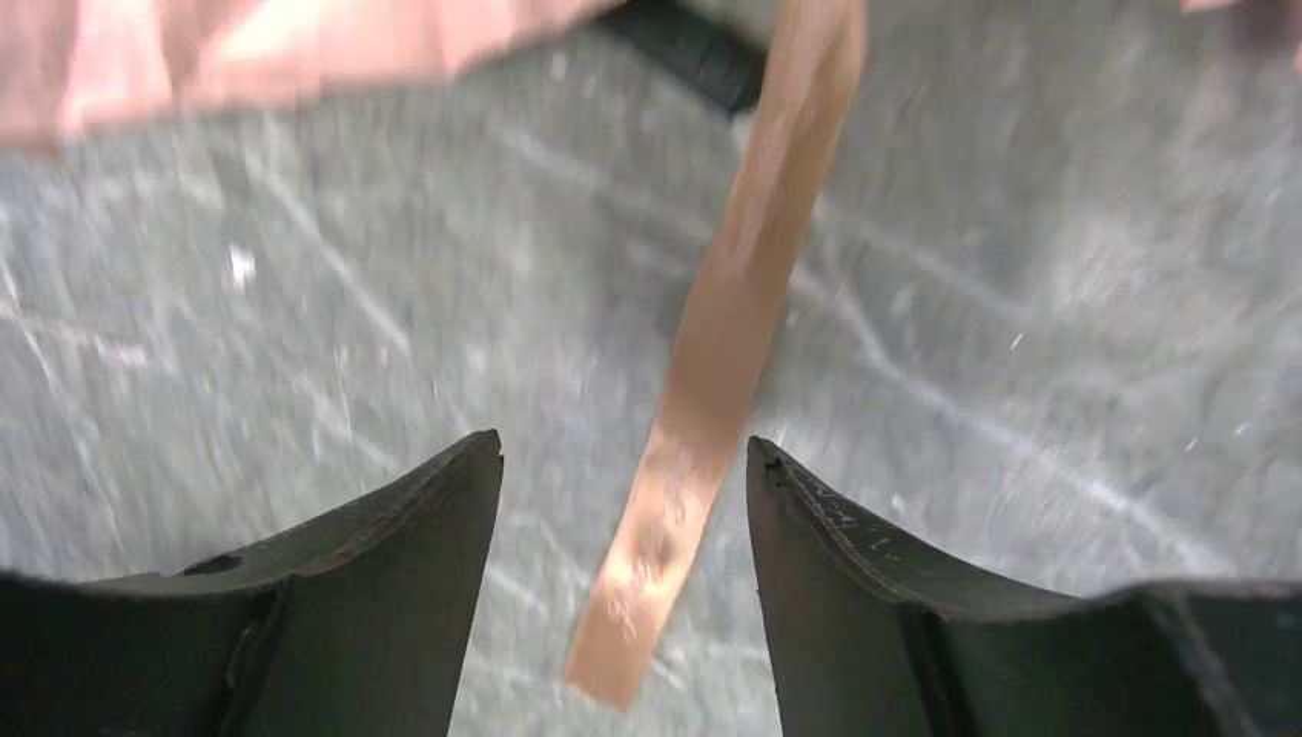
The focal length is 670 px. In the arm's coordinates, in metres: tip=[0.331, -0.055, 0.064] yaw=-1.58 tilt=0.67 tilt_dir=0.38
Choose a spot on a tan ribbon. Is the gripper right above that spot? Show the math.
Tan ribbon: at (730, 337)
Going straight down, the gripper lands at: (681, 384)
Error right in the picture ≈ 0.015 m
Error up in the picture ≈ 0.016 m
Picture right, in the arm's axes = (cos(yaw), sin(yaw)) = (cos(-1.58), sin(-1.58)) = (-0.009, -1.000)
Picture up, in the arm's axes = (-sin(yaw), cos(yaw)) = (1.000, -0.009)
Move = error right × picture right + error up × picture up = 0.015 × (-0.009, -1.000) + 0.016 × (1.000, -0.009) = (0.016, -0.015) m
Target = tip + move = (0.331, -0.055) + (0.016, -0.015) = (0.347, -0.070) m
Distance to move = √(0.016² + (-0.015)²) = 0.022 m
Lined up (within 0.02 m)? 0.022 ≥ 0.02, so no
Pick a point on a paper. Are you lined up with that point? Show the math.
Paper: at (111, 62)
Going straight down, the gripper lands at: (681, 384)
Error right in the picture ≈ -0.105 m
Error up in the picture ≈ 0.081 m
Picture right, in the arm's axes = (cos(yaw), sin(yaw)) = (cos(-1.58), sin(-1.58)) = (-0.009, -1.000)
Picture up, in the arm's axes = (-sin(yaw), cos(yaw)) = (1.000, -0.009)
Move = error right × picture right + error up × picture up = -0.105 × (-0.009, -1.000) + 0.081 × (1.000, -0.009) = (0.082, 0.104) m
Target = tip + move = (0.331, -0.055) + (0.082, 0.104) = (0.413, 0.049) m
Distance to move = √(0.082² + 0.104²) = 0.132 m
Lined up (within 0.02 m)? 0.132 ≥ 0.02, so no
